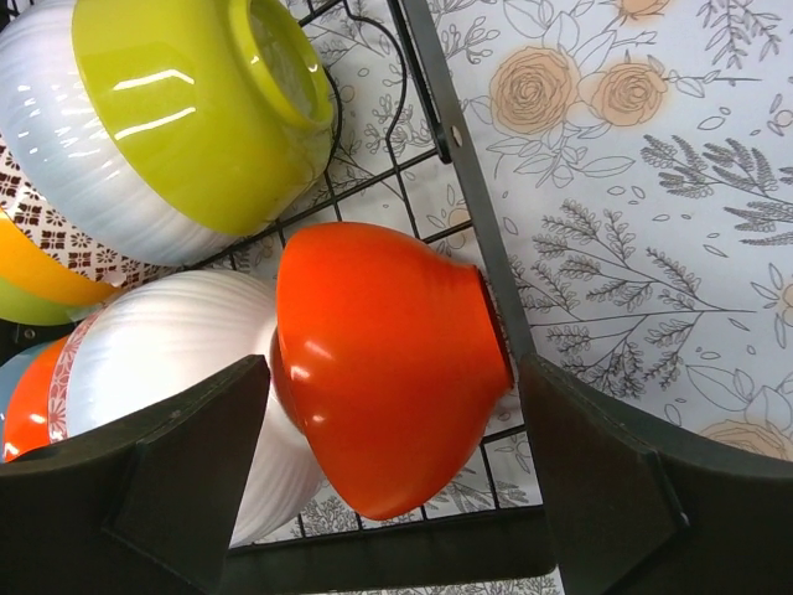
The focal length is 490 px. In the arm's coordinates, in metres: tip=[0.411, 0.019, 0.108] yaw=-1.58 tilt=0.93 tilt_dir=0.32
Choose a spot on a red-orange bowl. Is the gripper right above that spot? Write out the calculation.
Red-orange bowl: pixel (384, 360)
Going straight down, the gripper lands at: (392, 365)
Offset right in the image ≈ 0.002 m
Offset up in the image ≈ 0.003 m
Image right, in the arm's axes = (cos(yaw), sin(yaw)) = (cos(-1.58), sin(-1.58)) = (-0.009, -1.000)
Image up, in the arm's axes = (-sin(yaw), cos(yaw)) = (1.000, -0.009)
Move = offset right * image right + offset up * image up = 0.002 * (-0.009, -1.000) + 0.003 * (1.000, -0.009) = (0.003, -0.002) m
Target = tip + move = (0.411, 0.019) + (0.003, -0.002) = (0.414, 0.017) m
Length of the move = sqrt(0.003^2 + (-0.002)^2) = 0.004 m
Lined up (within 0.02 m)? 0.004 < 0.02, so yes
